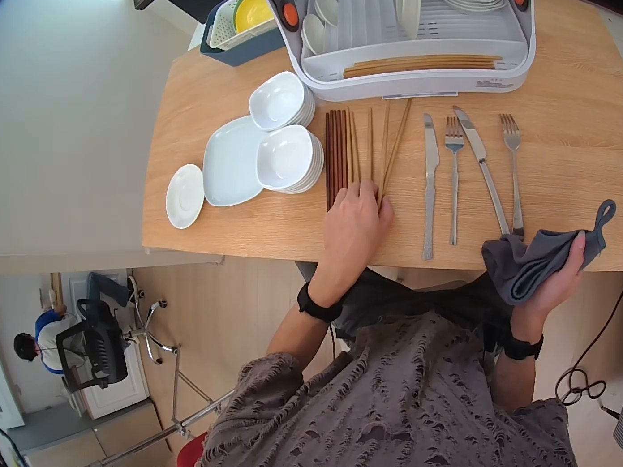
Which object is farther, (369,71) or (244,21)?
(244,21)

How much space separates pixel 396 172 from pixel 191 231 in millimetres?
454

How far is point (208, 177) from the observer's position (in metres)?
0.534

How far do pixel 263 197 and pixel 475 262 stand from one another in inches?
14.71

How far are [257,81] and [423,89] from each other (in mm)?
387

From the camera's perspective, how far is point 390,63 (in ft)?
1.199

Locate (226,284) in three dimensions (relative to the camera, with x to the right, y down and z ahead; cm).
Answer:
(-53.0, 31.3, 163.2)

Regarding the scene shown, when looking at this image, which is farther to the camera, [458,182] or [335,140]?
[335,140]

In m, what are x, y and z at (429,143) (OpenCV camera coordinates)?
(0.176, -0.139, 0.376)

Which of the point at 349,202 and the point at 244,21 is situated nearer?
the point at 349,202

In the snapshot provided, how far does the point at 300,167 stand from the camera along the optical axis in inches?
15.91

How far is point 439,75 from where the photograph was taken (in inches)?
12.55

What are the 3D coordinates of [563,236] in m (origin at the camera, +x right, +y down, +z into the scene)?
(0.283, 0.002, 0.214)

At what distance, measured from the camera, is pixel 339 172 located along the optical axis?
0.437 m

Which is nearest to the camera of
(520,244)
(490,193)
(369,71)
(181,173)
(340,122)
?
(520,244)

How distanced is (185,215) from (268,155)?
0.908ft

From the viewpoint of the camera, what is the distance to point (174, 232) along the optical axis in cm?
61.7

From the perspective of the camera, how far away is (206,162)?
542mm

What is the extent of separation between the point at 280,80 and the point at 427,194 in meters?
0.308

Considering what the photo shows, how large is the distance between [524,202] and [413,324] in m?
0.273

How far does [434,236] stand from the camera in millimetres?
367

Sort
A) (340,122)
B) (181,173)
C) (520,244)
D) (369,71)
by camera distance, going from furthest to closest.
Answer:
(181,173)
(340,122)
(369,71)
(520,244)

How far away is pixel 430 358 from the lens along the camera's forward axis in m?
0.328
